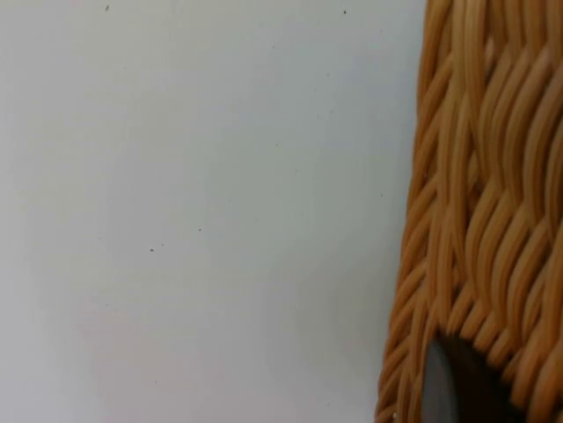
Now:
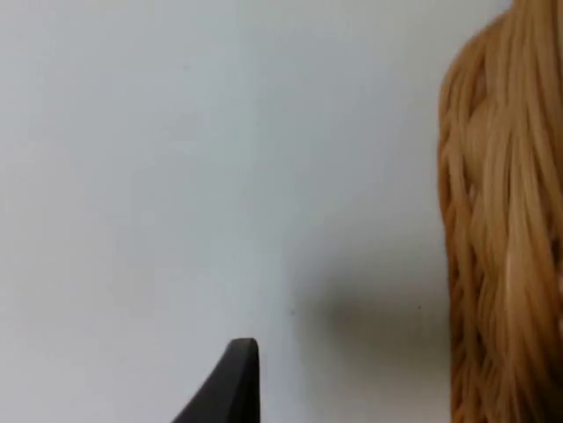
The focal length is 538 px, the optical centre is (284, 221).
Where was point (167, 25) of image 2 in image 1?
out of view
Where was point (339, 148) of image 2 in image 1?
out of view
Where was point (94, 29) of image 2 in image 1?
out of view
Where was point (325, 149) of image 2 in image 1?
out of view
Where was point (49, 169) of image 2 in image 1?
out of view
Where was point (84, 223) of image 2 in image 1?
out of view
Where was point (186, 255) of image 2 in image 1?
out of view
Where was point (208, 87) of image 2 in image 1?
out of view
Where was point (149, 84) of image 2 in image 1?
out of view
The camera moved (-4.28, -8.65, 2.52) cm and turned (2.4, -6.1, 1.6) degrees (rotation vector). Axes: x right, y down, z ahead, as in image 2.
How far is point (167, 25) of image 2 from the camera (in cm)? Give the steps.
Match in image 1: out of view, so can't triangulate
Depth ≈ 14.4 cm
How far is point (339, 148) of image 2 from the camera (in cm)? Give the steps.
Match in image 1: out of view, so can't triangulate
Depth ≈ 17.2 cm
